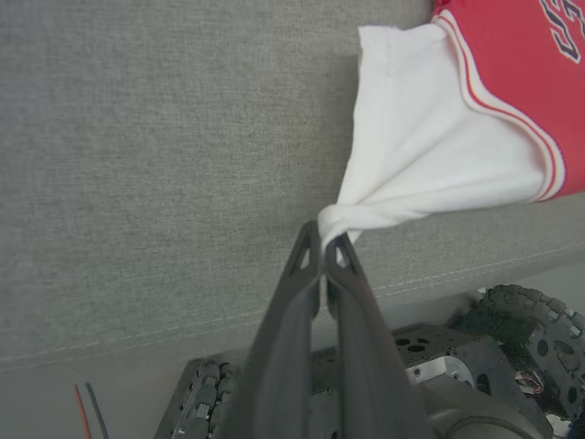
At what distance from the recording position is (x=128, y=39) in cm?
12.3

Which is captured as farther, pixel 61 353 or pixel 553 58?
pixel 553 58

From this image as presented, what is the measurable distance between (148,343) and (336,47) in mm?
167

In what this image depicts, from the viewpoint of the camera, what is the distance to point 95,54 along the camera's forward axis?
0.120 metres

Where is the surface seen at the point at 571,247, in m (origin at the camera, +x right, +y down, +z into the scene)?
(0.220, 0.023, 0.216)

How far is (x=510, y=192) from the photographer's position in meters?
0.162

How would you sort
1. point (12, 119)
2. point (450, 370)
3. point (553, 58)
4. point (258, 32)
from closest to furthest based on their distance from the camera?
point (12, 119) → point (258, 32) → point (553, 58) → point (450, 370)

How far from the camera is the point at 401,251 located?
0.553 ft

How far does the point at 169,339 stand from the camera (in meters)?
0.140

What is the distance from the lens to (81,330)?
12.8 cm

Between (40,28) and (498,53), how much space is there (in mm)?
226

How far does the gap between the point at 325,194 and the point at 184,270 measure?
0.075 metres

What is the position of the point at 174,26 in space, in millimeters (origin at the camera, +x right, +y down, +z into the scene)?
(-51, -84, 127)

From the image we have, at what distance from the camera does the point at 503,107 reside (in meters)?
0.161

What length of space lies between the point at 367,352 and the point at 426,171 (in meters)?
0.114

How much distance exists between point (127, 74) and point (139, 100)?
1.2 cm

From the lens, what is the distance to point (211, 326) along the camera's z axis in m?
0.145

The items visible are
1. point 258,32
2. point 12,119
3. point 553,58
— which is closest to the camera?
point 12,119

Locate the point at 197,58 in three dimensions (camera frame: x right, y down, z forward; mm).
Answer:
(-42, -71, 130)

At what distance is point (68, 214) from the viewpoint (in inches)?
4.75

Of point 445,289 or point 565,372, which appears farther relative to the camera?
point 565,372

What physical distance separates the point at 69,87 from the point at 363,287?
134mm

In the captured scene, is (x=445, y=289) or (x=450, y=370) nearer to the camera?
(x=445, y=289)
